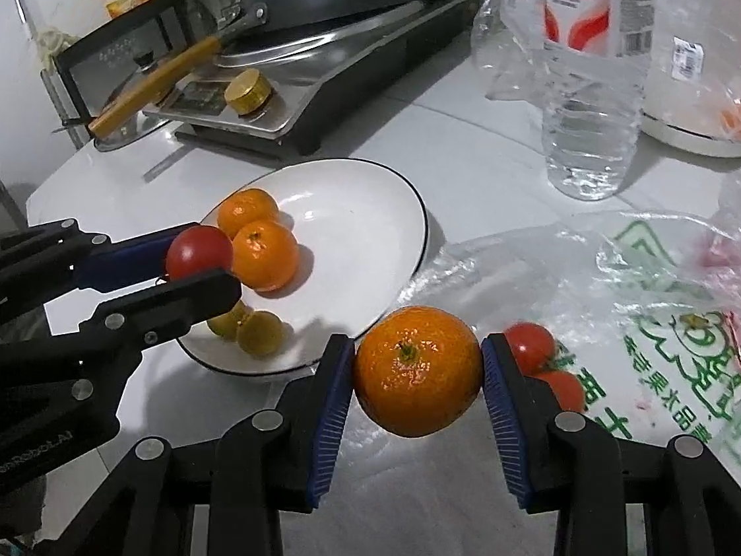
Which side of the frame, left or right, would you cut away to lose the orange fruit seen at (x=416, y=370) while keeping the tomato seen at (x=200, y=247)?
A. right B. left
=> A.
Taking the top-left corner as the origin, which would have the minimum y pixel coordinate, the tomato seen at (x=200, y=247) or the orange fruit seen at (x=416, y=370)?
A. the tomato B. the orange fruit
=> A.
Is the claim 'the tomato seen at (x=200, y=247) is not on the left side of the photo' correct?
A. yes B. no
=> B.
